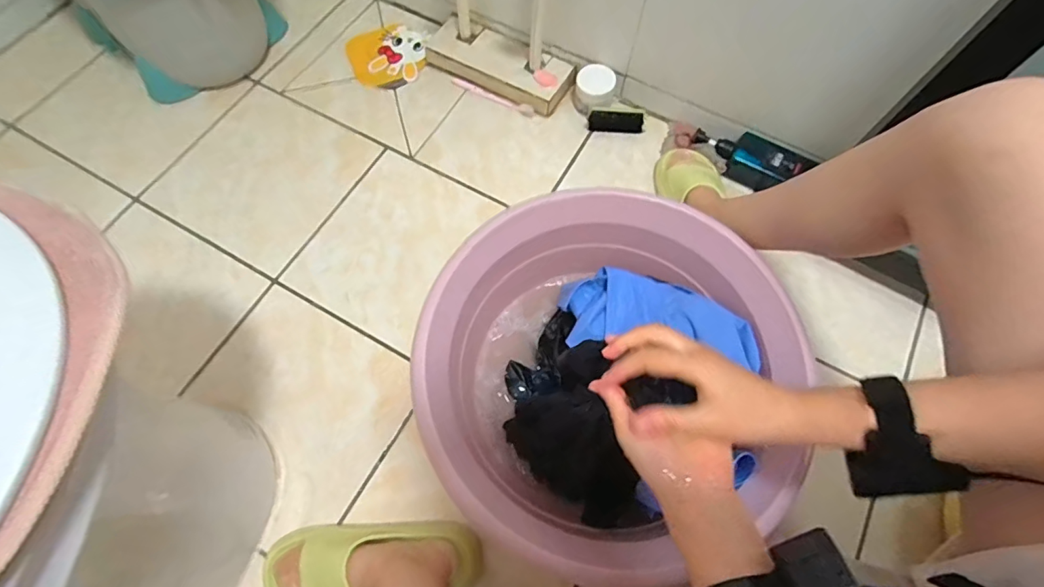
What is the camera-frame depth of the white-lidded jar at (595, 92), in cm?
90.9
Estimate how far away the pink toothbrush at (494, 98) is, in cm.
93.2
